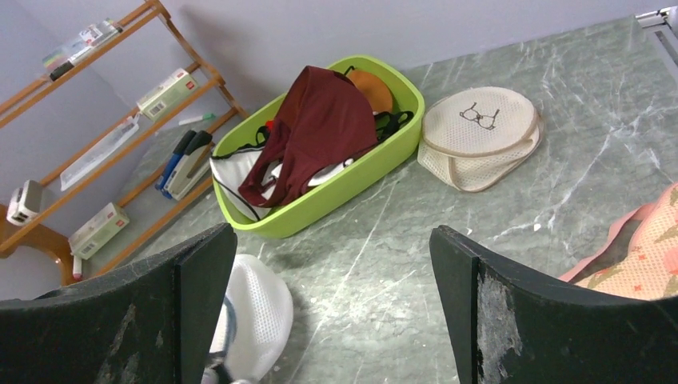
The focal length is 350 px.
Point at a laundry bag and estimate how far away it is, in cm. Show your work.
Pixel: (484, 126)
Edges: (430, 170), (525, 97)
Apparent size = √((525 − 430)² + (170 − 97)²) = 120 px
Actual size ≈ 17.6 cm
Distance = focal length × actual size / apparent size = 350 × 17.6 / 120 = 51.3 cm
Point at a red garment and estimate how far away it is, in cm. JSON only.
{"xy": [323, 132], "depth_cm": 55.0}
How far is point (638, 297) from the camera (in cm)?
30.2
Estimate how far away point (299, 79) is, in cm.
57.3
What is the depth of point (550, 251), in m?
0.393
